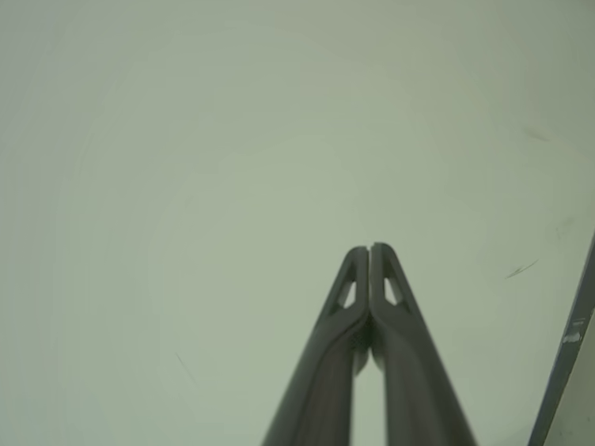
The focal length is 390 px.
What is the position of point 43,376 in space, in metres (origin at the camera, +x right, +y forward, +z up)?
(-0.463, 0.759, -0.282)

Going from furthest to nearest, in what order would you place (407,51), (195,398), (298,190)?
(195,398), (298,190), (407,51)

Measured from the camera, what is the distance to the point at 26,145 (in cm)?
52.7

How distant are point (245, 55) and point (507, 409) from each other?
92.5 cm

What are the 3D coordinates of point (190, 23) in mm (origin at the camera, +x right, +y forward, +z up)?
(-115, 456, 218)

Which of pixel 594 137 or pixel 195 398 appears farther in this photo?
pixel 195 398

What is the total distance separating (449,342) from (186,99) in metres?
0.621

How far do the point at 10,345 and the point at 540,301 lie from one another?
37.07 inches

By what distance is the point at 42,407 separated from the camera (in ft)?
2.666

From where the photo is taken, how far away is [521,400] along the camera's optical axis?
0.831 metres

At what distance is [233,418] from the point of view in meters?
0.850

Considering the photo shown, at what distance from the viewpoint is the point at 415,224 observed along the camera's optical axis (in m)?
0.588

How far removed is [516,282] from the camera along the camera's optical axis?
644 millimetres

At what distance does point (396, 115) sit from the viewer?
501mm

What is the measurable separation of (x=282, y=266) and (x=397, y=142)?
266 mm

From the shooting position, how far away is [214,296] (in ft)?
2.190

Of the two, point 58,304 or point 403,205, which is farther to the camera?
point 58,304

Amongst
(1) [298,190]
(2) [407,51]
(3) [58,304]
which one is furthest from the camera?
(3) [58,304]

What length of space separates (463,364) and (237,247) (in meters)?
0.524

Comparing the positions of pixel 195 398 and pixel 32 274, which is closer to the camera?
pixel 32 274

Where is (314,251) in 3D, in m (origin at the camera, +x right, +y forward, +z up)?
(0.029, 0.620, -0.045)

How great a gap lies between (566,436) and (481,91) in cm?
83.2

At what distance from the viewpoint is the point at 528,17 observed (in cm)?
43.0
